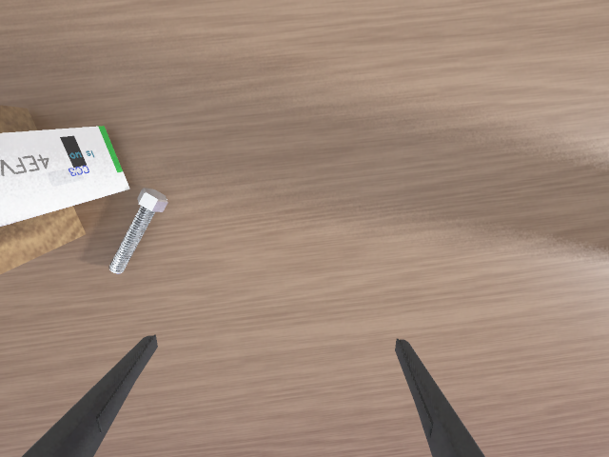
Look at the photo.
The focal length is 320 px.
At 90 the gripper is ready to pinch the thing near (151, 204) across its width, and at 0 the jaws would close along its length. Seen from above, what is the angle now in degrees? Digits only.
58
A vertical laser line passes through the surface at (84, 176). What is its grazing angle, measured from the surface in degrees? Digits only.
23
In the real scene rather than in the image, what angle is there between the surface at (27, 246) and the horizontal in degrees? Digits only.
90
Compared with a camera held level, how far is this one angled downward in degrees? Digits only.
74
